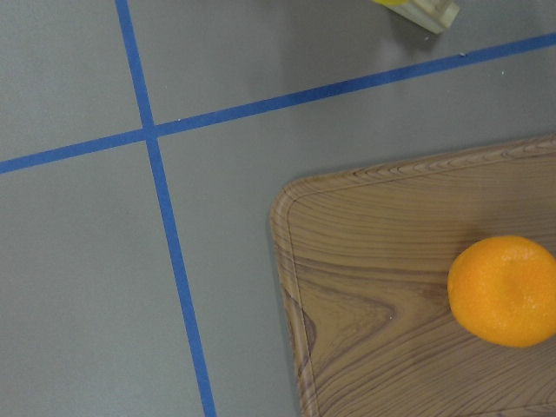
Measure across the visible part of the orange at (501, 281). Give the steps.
Actual size ~ 7.2 cm
Edge pixels: (501, 236), (501, 344)
Size in pixels = 344 - 236 = 108 px
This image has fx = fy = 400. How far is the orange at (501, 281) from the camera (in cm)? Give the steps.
Depth = focal length * actual size / size in pixels = 400 * 7.2 / 108 = 26.7 cm
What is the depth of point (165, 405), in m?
0.341
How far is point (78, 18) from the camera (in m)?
0.342
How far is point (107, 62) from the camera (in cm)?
34.1
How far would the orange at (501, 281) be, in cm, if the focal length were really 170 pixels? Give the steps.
Depth = focal length * actual size / size in pixels = 170 * 7.2 / 108 = 11.3 cm
